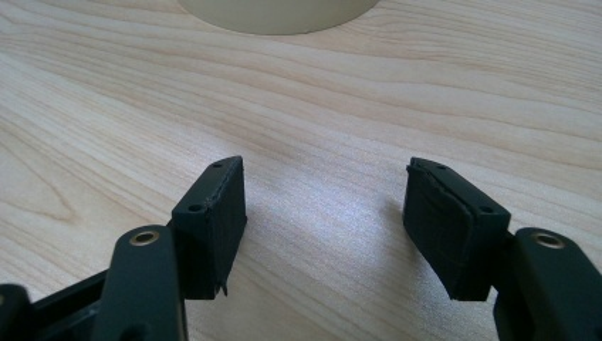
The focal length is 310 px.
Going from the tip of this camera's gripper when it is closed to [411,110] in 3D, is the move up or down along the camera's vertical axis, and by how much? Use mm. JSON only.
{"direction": "up", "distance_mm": 32}

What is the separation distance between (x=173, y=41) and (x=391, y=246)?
0.14 meters

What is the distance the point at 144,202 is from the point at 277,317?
0.06 metres

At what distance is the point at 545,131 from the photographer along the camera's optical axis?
0.13 metres

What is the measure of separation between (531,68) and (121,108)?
0.614 feet

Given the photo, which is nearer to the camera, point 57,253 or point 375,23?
point 57,253

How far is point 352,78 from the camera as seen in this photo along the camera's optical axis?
5.52 inches

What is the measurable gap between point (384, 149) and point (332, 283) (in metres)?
0.06

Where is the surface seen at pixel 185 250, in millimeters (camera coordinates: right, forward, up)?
(-25, 67, -18)

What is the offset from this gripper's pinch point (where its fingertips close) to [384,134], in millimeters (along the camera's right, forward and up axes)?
(25, 13, 21)

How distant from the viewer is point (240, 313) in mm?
93

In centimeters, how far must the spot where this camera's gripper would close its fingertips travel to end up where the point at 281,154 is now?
2.2

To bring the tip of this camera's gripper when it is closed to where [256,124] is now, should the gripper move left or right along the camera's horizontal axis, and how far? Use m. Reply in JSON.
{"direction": "left", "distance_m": 0.027}

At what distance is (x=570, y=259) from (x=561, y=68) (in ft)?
0.43

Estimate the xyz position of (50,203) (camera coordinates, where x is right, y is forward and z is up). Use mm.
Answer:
(-90, 110, -12)

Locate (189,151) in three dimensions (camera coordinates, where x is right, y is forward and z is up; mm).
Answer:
(-43, 121, 7)

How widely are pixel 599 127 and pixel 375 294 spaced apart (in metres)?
0.12

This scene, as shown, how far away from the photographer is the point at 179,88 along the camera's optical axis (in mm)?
137

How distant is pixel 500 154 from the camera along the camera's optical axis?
121 millimetres

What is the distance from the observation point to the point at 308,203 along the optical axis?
0.11m

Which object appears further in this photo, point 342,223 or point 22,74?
point 22,74

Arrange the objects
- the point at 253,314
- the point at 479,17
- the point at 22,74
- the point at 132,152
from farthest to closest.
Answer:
the point at 479,17, the point at 22,74, the point at 132,152, the point at 253,314

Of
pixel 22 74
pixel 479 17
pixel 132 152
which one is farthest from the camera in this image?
pixel 479 17

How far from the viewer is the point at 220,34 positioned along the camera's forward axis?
0.15 m

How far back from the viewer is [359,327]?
91 mm

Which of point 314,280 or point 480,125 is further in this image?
point 480,125

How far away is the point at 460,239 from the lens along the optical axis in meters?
0.07
